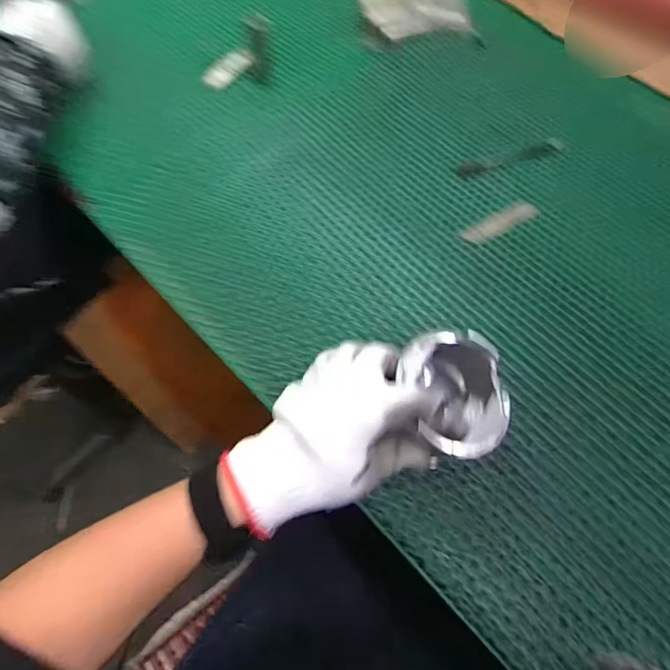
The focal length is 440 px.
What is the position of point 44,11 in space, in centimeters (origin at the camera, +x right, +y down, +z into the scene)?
(-35.7, -39.8, 53.5)

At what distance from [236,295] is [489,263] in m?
0.279

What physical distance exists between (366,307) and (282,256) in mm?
111

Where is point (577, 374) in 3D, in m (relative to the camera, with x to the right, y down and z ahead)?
(0.236, 0.039, 0.425)

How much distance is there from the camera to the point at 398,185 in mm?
534

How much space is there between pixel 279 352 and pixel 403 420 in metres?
0.169

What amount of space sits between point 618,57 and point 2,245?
94.4 cm

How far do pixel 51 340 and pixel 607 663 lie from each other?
77.7cm

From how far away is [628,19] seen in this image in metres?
0.629

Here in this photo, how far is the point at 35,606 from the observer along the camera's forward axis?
0.248m

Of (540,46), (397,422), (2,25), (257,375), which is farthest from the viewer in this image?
(540,46)

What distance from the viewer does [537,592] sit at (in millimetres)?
344

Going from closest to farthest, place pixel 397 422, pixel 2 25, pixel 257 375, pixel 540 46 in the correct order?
pixel 397 422, pixel 257 375, pixel 2 25, pixel 540 46

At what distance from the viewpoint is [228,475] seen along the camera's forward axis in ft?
0.909

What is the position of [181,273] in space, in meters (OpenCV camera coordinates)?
(-0.165, -0.066, 0.466)

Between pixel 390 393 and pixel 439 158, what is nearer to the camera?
pixel 390 393

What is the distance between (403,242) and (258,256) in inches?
6.38

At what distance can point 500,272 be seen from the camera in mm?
477

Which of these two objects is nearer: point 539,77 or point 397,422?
point 397,422

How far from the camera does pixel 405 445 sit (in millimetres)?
307

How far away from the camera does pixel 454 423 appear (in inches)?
13.13

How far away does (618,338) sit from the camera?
1.467 feet
